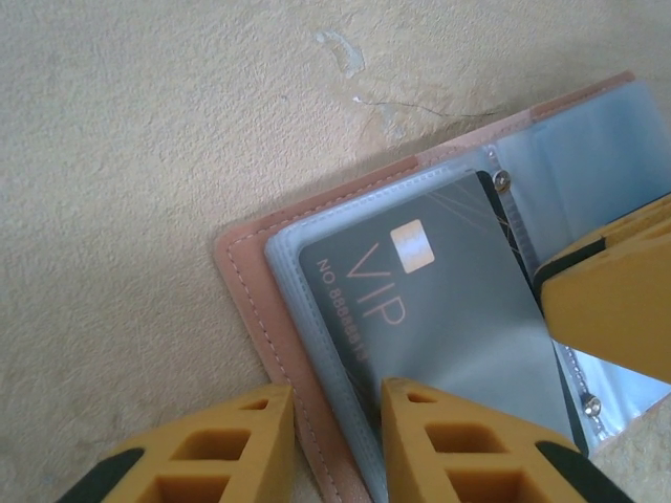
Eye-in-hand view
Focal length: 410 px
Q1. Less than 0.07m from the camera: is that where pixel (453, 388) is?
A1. no

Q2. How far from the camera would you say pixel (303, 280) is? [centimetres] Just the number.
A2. 9.1

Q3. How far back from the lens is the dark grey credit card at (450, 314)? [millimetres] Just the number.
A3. 101

